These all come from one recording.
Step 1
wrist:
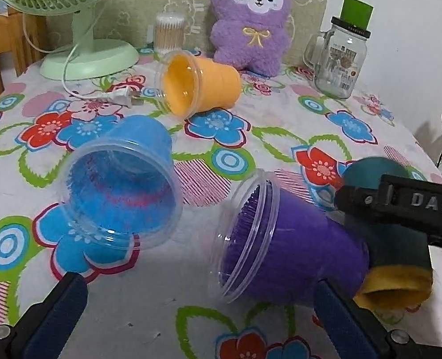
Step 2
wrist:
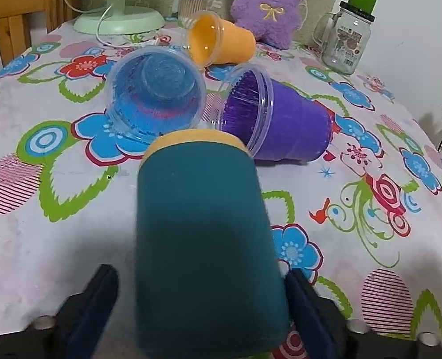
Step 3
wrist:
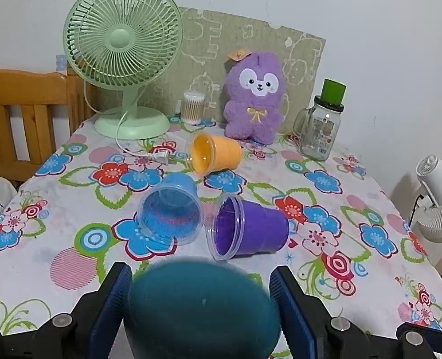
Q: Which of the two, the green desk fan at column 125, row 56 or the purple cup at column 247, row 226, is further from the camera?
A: The green desk fan.
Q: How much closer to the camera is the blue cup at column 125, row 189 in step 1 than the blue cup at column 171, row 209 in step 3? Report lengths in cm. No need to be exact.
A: 16 centimeters.
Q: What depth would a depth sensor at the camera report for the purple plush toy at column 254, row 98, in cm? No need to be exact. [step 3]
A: ~59 centimeters.
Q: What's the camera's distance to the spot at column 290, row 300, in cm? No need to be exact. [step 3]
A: ~9 centimeters.
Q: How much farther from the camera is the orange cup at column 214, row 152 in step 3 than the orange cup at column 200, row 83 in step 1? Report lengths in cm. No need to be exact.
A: 17 centimeters.
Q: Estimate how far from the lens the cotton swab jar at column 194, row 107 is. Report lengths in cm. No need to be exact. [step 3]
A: ~65 centimeters.
